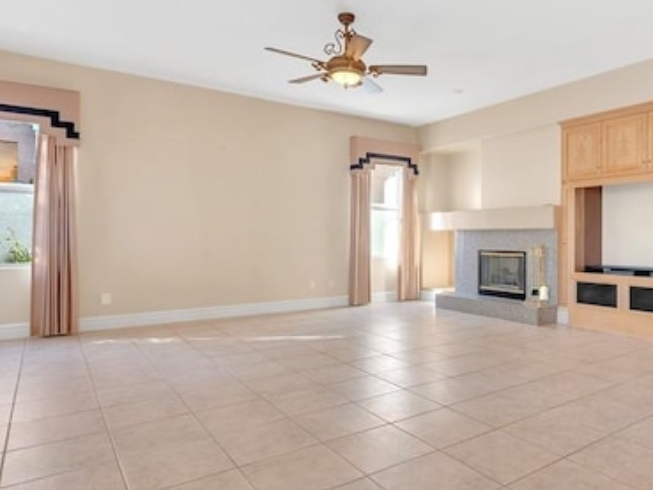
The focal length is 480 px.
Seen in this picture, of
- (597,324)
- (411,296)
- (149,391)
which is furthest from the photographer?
(411,296)

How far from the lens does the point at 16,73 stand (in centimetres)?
604

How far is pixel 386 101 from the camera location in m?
7.09

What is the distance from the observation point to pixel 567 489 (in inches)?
82.4

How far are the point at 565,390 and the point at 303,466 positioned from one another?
207 cm

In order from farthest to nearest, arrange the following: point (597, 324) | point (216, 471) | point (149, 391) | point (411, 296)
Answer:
point (411, 296), point (597, 324), point (149, 391), point (216, 471)

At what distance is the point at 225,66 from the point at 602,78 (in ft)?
14.9

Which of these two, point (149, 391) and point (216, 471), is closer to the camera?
point (216, 471)

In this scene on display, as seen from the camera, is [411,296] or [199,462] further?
[411,296]

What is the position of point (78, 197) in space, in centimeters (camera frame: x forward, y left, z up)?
(630, 284, 58)

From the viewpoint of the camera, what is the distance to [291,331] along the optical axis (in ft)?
19.7

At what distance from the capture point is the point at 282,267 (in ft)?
24.8

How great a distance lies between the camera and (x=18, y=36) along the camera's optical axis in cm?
548

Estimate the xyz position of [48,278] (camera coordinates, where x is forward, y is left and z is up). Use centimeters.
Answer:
(609, 303, -36)

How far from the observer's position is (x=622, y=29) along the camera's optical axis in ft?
13.5

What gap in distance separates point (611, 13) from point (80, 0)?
4.62 metres

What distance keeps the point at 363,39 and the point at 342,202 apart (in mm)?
4258

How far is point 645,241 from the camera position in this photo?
5406 mm

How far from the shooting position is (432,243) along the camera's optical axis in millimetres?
9294

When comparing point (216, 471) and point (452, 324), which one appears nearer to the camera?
point (216, 471)

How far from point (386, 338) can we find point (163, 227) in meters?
3.31

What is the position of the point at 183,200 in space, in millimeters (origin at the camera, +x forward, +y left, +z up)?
(6854, 1828, 601)

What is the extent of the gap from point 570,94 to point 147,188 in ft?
18.3
